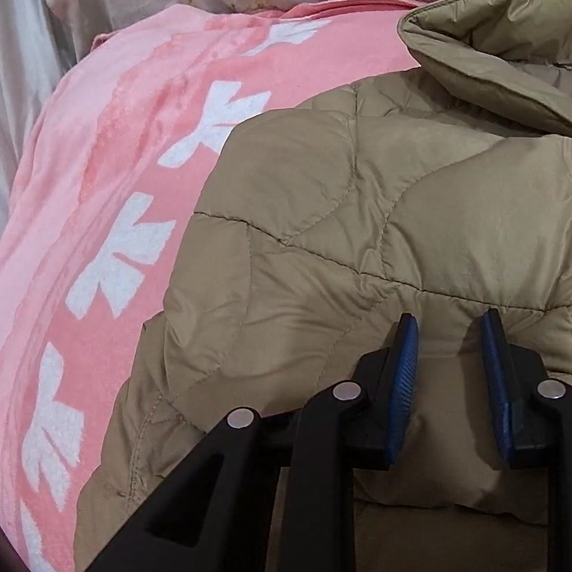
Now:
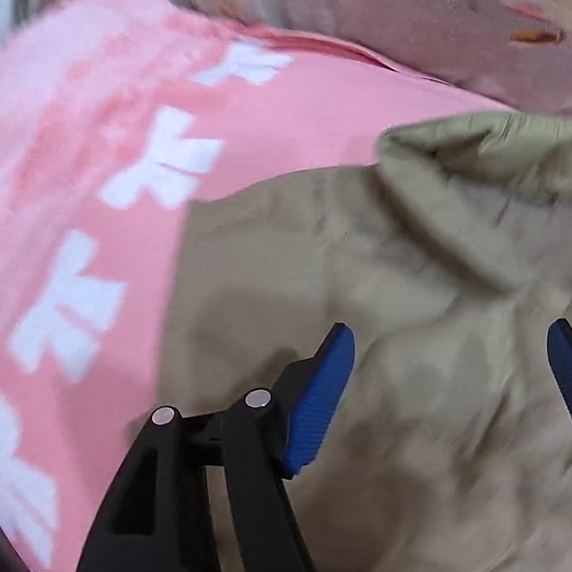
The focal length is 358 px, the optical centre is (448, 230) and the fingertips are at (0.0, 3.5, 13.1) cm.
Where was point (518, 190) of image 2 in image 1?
[569, 62]
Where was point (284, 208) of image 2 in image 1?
[323, 109]
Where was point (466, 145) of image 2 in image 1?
[494, 16]
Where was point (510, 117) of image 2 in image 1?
out of view
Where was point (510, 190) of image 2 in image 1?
[560, 63]
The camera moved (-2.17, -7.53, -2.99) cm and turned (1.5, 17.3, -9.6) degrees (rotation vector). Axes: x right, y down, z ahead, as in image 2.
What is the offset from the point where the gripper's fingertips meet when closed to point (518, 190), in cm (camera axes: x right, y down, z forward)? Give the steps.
Same point in image 1: (569, 62)
Lens distortion: too large to triangulate
Depth ≈ 28.3 cm
Right of the camera ≈ 5.6 cm
Down from the camera ≈ -3.3 cm
Offset = (right, down, depth) − fingertips = (5.6, -3.3, 28.3) − (0.0, 3.5, 13.1) = (5.6, -6.8, 15.2) cm
Would closing now pinch that exact spot? no
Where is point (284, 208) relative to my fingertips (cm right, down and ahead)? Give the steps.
Same point in image 1: (323, 109)
Lens distortion: too large to triangulate
Depth ≈ 21.1 cm
Right of the camera ≈ -10.5 cm
Down from the camera ≈ -1.4 cm
Offset = (right, down, depth) − fingertips = (-10.5, -1.4, 21.1) − (0.0, 3.5, 13.1) = (-10.5, -4.9, 8.0) cm
Would closing now pinch that exact spot? no
